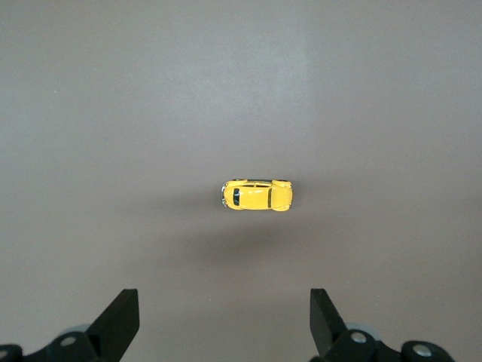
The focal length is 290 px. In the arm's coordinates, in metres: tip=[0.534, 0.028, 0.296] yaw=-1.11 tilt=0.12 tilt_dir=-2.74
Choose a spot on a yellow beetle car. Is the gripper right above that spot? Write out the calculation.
Yellow beetle car: at (242, 194)
Going straight down, the gripper lands at: (237, 187)
Offset right in the picture ≈ 0.006 m
Offset up in the picture ≈ -0.010 m
Picture right, in the arm's axes = (cos(yaw), sin(yaw)) = (cos(-1.11), sin(-1.11)) = (0.445, -0.896)
Picture up, in the arm's axes = (-sin(yaw), cos(yaw)) = (0.896, 0.445)
Move = offset right · picture right + offset up · picture up = 0.006 · (0.445, -0.896) + (-0.010) · (0.896, 0.445) = (-0.006, -0.010) m
Goal = tip + move = (0.534, 0.028) + (-0.006, -0.010) = (0.528, 0.018) m
Distance to move = √((-0.006)² + (-0.010)²) = 0.012 m
Lined up (within 0.02 m)? 0.012 < 0.02, so yes
